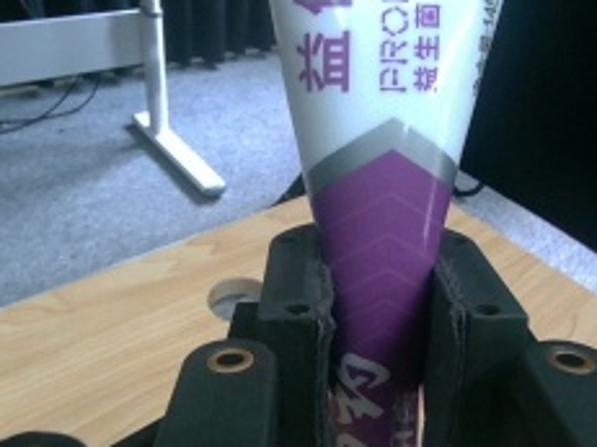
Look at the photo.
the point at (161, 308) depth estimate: 15.9 in.
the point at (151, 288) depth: 16.5 in.
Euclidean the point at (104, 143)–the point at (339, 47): 67.0 in.
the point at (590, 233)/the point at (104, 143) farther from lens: The point at (104, 143).
